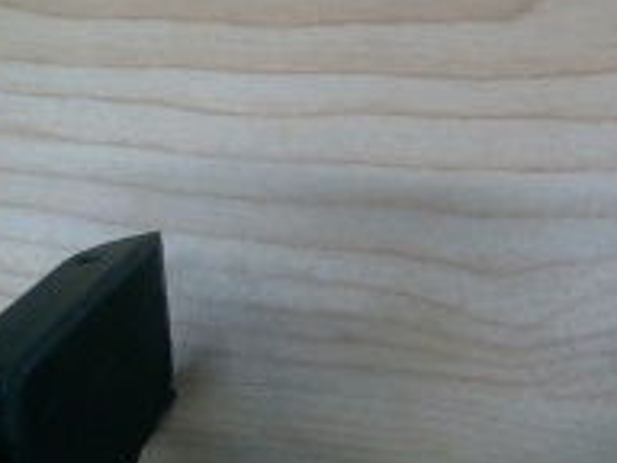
Checking: how far is the point at [348, 364] from my camera right now, in cm?
Answer: Roughly 10.3 centimetres
Checking: how far is the point at [377, 345] from my camera right now, in cm?
Answer: Roughly 10.4 centimetres
Checking: how far is the point at [557, 210] from my camera right now, in cm?
Answer: Roughly 11.2 centimetres
Checking: how far is the point at [59, 223] from my camera right now, in cm?
Answer: Roughly 11.9 centimetres
Checking: how far is the point at [538, 11] from my camera right now, in cm?
Answer: Roughly 13.2 centimetres
Checking: how far is the point at [583, 268] from my camera right now, in cm?
Answer: Roughly 10.6 centimetres
What depth would a depth sensor at the camera report for the point at [43, 33], in cm?
Answer: Roughly 14.0 centimetres
